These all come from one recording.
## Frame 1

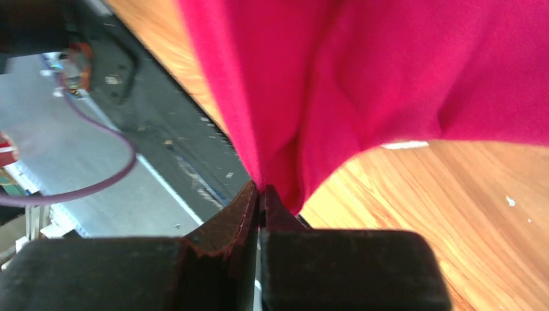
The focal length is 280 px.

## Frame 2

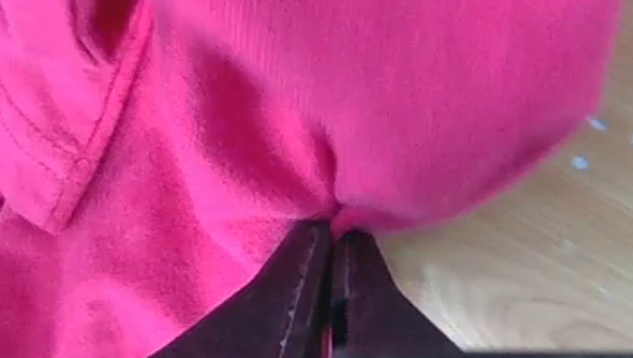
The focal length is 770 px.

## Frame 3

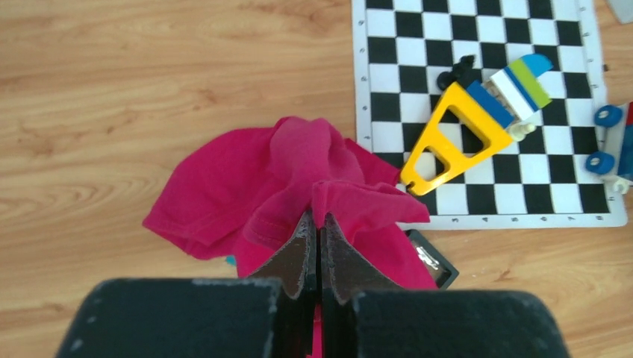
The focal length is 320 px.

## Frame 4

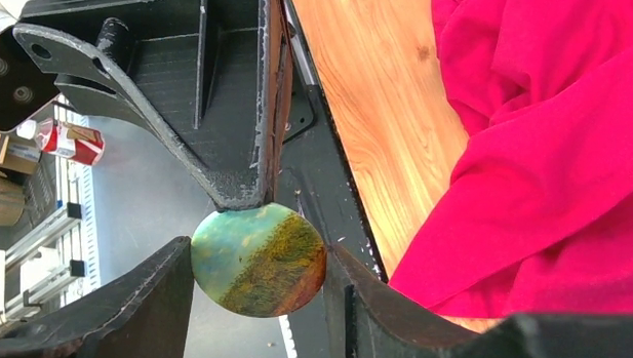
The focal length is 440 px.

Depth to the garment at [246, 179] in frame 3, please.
33.1 centimeters
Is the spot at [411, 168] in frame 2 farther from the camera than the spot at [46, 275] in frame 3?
no
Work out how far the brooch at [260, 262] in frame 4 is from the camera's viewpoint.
13.2 centimeters
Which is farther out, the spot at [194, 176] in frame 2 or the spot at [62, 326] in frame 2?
the spot at [62, 326] in frame 2
